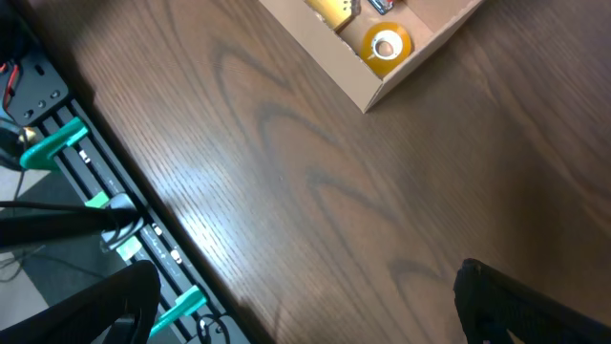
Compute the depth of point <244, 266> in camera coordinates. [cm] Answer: 35.5 cm
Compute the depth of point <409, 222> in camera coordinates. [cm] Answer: 35.5 cm
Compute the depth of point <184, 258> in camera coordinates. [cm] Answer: 33.9 cm
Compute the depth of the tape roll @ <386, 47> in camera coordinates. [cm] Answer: 36.0 cm
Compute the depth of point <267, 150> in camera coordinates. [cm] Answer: 36.5 cm
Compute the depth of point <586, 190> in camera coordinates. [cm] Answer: 35.3 cm
